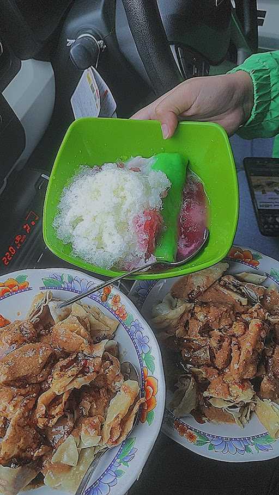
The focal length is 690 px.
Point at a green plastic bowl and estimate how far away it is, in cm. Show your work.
Position in the image: (149, 144)
Edges: (54, 164), (237, 191)
Span in pixels = sqrt((237 - 54)**2 + (191 - 164)**2) = 185 px
True span ~ 15.6 cm
Depth = focal length * true span / span in pixels = 690 * 15.6 / 185 = 58.2 cm
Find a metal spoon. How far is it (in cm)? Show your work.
Position in the image: (137, 271)
Edges: (60, 304), (207, 238)
Span in pixels = sqrt((207 - 60)**2 + (304 - 238)**2) = 161 px
True span ~ 13.4 cm
Depth = focal length * true span / span in pixels = 690 * 13.4 / 161 = 57.4 cm
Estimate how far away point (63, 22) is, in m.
0.688
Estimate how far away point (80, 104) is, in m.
0.691
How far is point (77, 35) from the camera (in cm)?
67.6
